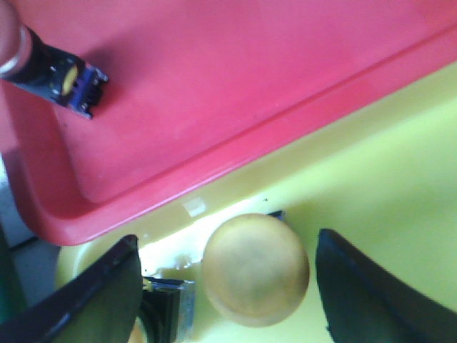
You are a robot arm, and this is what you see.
The yellow tray located at (x=385, y=179) right of the gripper?
=> Yes
Compute the x-y correction (tool frame, no approach) needed to point the gripper at the yellow button located at (x=255, y=269).
=> 0.7 cm right; 0.6 cm down
The red tray located at (x=215, y=93) right of the gripper?
=> No
What's the approach distance from the fingertips to the yellow tray located at (x=385, y=179)?
=> 7.6 cm
